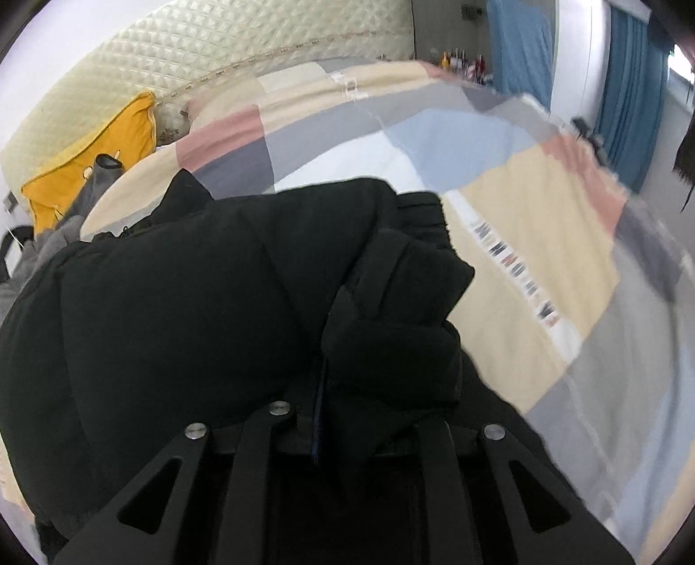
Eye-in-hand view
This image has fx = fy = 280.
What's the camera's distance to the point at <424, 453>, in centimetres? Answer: Roughly 6.0 centimetres.
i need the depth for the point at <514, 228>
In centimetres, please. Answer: Roughly 27.3 centimetres.
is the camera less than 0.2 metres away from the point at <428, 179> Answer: No.
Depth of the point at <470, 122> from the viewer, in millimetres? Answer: Roughly 404 millimetres.
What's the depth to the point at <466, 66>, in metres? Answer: Roughly 0.873 metres.
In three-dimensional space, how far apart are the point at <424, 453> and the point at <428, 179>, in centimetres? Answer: Roughly 33.5 centimetres.
